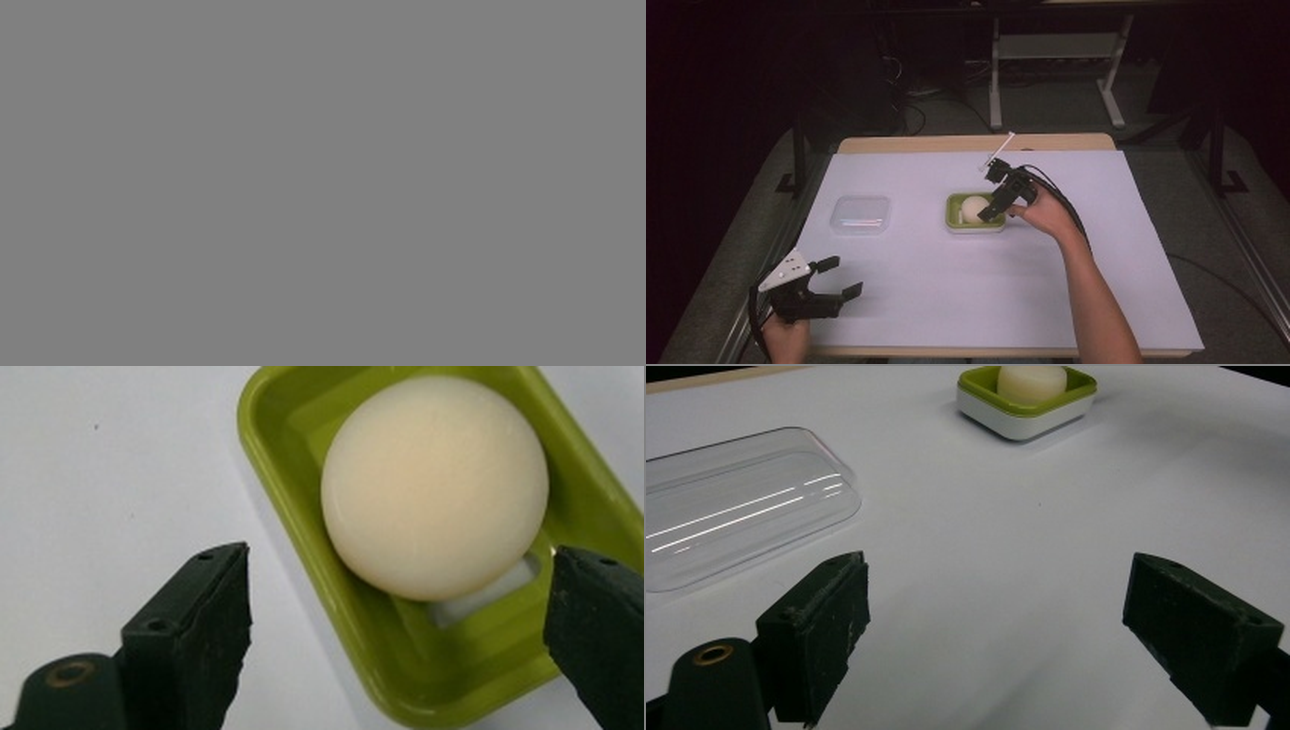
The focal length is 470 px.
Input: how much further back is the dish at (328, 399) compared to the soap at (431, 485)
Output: Around 4.3 cm, I think.
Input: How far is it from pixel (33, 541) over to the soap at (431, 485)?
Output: Best guess: 17.4 cm.
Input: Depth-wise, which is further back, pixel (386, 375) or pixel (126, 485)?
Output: Pixel (126, 485), it's more distant.
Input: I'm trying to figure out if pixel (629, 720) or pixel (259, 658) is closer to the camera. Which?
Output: Pixel (629, 720), by the look of it.
